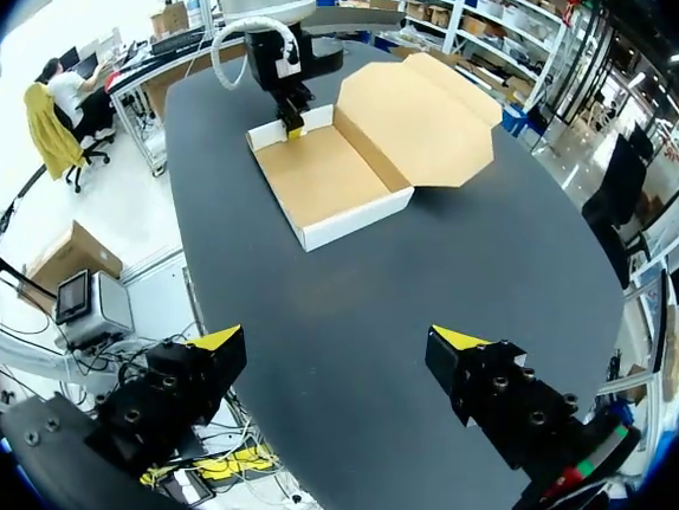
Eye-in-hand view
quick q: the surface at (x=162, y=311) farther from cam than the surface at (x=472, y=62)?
no
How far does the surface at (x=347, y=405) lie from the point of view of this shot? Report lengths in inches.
8.0
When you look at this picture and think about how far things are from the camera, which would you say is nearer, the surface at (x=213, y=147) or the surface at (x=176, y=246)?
surface at (x=213, y=147)
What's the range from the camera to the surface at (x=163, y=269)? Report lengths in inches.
36.7
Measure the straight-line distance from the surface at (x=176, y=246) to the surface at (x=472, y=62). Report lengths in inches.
132.9
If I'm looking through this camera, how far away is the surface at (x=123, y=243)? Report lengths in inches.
41.2
